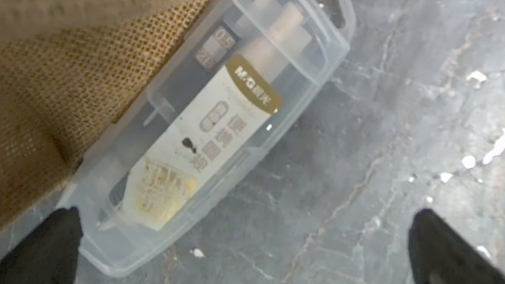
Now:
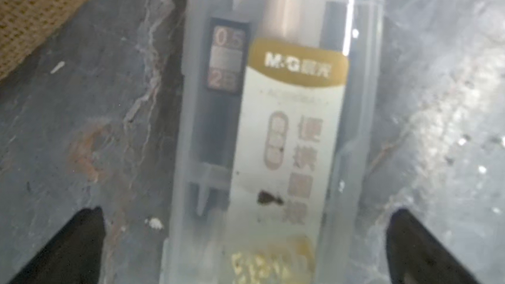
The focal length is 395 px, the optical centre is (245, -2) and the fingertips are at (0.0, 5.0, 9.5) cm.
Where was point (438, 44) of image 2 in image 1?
[383, 110]
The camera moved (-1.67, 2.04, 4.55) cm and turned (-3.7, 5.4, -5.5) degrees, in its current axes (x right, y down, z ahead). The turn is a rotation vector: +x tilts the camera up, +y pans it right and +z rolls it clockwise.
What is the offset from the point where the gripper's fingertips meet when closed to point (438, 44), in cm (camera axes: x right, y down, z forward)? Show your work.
Match in image 1: (383, 110)
Lens distortion: small
Without the rotation = (383, 110) rotated by (3.7, -5.4, 5.5) degrees = (331, 91)
Shift in x = 331 - 438 = -107 px
Pixels from centre = 331 - 245 = 86 px
Depth = (focal length · move right - pixels from centre · move ahead) / shift = (395 · (-1.67) - 86 · 4.55) / (-107) = (-659.65 - 391.3) / (-107) = -1050.95 / (-107) = 9.8 cm
Right of the camera = (x - centre x) · depth / focal length = (438 - 245) · 9.8 / 395 = 4.8 cm
Down from the camera = (y - centre y) · depth / focal length = (44 - (-2)) · 9.8 / 395 = 1.1 cm
Offset = (right, down, depth) - fingertips = (4.8, 1.1, 9.8) - (0.0, 5.0, 9.5) = (4.8, -3.9, 0.3) cm
Between the fingers? no
